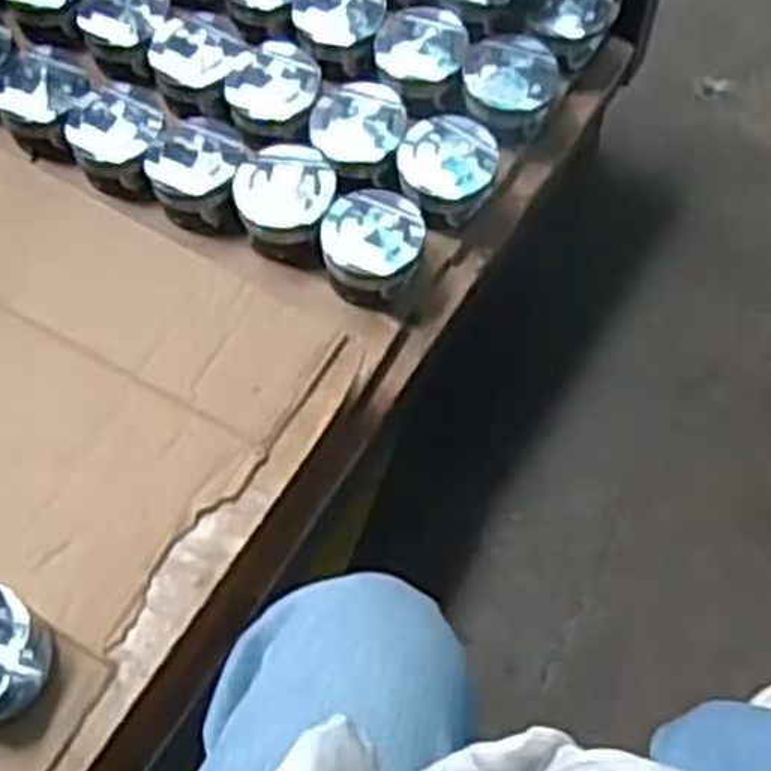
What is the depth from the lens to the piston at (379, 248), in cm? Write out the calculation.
Edge pixels: (375, 188), (375, 307)
Actual size parallel to the image plane ~ 10.0 cm
Size in pixels = 307 - 188 = 119 px
Focal length ~ 1130 px
Depth = focal length * actual size / size in pixels = 1130 * 10.0 / 119 = 95.0 cm
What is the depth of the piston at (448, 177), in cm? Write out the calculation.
Edge pixels: (448, 113), (448, 226)
Actual size parallel to the image plane ~ 9.8 cm
Size in pixels = 226 - 113 = 113 px
Depth = focal length * actual size / size in pixels = 1130 * 9.8 / 113 = 98.0 cm
